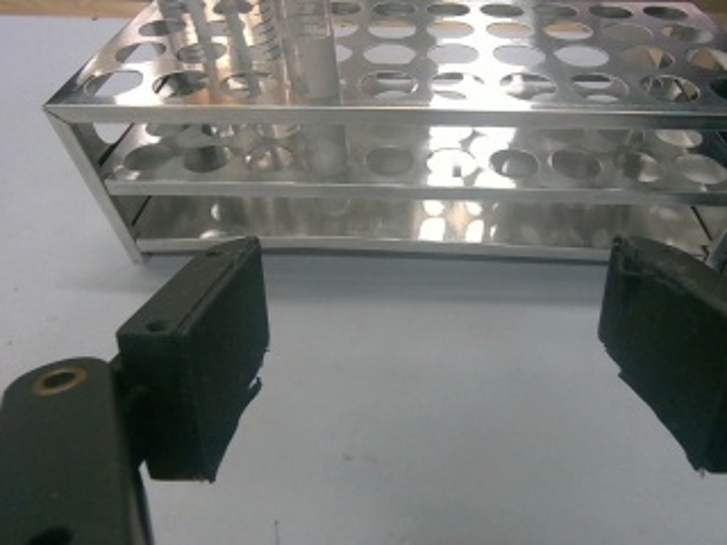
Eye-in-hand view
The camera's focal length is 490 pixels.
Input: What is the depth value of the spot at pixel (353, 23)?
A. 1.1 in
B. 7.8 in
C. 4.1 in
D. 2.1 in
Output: B. 7.8 in
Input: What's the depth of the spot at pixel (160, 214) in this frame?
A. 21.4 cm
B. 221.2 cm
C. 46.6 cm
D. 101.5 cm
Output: A. 21.4 cm
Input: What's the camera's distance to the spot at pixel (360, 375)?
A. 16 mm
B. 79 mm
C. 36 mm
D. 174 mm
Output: D. 174 mm
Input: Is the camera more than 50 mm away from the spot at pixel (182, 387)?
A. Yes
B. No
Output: A. Yes
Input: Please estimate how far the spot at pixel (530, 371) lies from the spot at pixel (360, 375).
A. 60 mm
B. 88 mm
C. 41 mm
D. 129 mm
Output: A. 60 mm
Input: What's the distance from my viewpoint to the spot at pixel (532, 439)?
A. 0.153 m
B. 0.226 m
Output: A. 0.153 m
